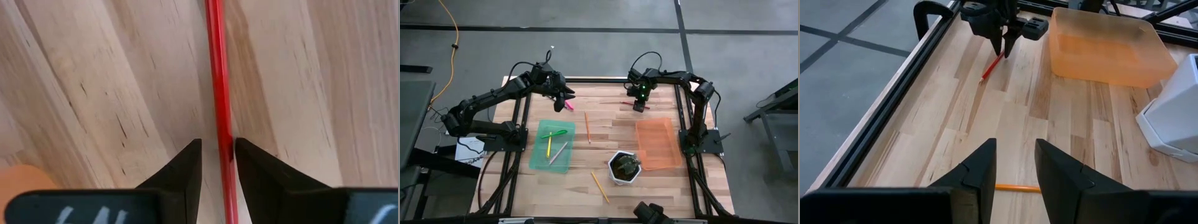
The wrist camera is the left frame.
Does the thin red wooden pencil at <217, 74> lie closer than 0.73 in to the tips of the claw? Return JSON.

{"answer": false}

